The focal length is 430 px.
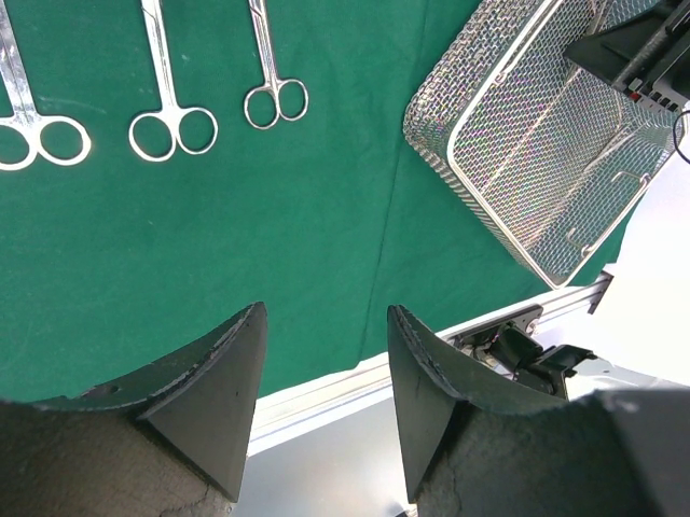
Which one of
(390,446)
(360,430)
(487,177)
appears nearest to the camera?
(487,177)

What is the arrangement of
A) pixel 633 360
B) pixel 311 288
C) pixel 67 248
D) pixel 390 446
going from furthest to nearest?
pixel 633 360, pixel 390 446, pixel 311 288, pixel 67 248

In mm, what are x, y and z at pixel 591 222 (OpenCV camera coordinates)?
(320, -53, 540)

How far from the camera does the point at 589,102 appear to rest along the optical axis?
480 millimetres

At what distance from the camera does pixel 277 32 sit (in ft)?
0.891

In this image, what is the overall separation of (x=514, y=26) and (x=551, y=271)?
0.334 metres

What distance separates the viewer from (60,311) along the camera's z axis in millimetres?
291

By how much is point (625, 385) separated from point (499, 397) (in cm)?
55.0

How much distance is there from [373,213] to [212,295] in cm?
16.1

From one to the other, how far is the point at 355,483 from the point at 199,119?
62.4 cm

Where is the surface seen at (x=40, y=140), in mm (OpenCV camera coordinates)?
(-170, -69, 235)

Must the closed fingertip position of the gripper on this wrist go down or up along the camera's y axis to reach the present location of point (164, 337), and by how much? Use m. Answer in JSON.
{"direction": "down", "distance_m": 0.044}

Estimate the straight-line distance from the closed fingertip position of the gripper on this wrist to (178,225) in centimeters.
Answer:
19.6

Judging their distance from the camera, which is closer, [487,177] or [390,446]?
[487,177]

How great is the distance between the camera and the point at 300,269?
0.386 meters

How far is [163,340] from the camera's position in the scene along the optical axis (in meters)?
0.348

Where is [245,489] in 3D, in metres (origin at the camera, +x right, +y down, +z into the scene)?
(-0.122, 0.284, 0.527)

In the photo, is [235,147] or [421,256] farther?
[421,256]

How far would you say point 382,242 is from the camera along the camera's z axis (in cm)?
42.2

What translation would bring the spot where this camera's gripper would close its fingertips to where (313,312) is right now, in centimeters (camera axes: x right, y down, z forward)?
(-2.4, 3.2, 27.5)

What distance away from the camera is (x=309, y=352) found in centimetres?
45.3

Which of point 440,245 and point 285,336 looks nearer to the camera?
point 285,336

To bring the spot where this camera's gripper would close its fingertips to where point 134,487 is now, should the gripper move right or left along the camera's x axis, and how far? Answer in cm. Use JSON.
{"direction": "left", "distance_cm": 2.5}

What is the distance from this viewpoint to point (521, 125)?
44.0cm

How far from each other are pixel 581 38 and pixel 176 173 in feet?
1.345

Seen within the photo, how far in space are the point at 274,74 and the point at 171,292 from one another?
179 millimetres

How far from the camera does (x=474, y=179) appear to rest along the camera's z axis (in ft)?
1.460
